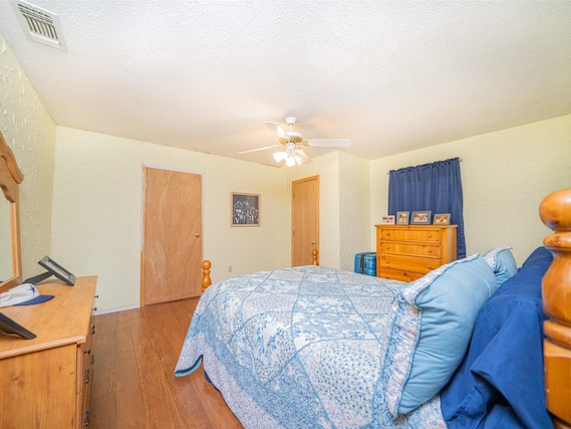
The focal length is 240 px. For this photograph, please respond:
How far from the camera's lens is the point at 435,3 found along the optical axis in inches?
51.2

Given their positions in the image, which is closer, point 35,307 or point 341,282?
point 35,307

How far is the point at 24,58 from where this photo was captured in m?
1.72

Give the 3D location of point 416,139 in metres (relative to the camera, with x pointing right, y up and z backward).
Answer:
(1.82, 1.05, -3.31)

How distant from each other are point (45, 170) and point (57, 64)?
1.31 m

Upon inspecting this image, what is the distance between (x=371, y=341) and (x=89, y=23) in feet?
7.75

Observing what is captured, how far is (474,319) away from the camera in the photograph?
76cm

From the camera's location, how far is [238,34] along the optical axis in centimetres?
150

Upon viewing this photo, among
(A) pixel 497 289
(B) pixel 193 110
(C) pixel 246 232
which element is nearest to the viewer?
(A) pixel 497 289

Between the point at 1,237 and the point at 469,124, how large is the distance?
433 centimetres

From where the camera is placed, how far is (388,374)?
824 mm

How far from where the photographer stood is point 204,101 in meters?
2.30

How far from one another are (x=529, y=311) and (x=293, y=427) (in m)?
1.04

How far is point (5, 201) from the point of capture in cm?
155

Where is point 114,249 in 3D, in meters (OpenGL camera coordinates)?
(-2.30, -0.47, -3.18)

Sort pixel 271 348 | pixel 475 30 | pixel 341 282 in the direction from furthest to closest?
pixel 341 282
pixel 475 30
pixel 271 348

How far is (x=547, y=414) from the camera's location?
51 centimetres

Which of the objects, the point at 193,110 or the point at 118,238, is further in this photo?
the point at 118,238

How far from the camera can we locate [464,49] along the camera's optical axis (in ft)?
5.34

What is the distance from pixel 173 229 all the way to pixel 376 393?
3.48 metres

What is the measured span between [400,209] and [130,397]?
3914 millimetres

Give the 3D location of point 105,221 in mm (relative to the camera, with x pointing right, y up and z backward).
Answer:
(-2390, -93, -3134)

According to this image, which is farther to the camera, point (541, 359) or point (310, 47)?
point (310, 47)
